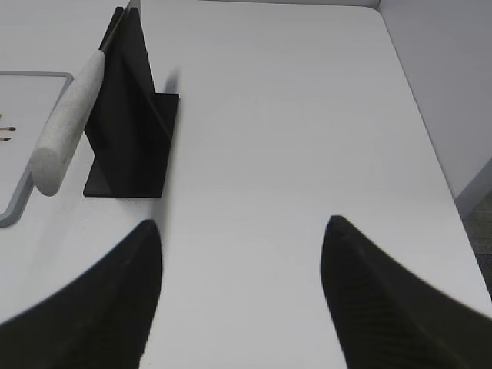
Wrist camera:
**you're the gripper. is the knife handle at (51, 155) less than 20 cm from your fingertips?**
yes

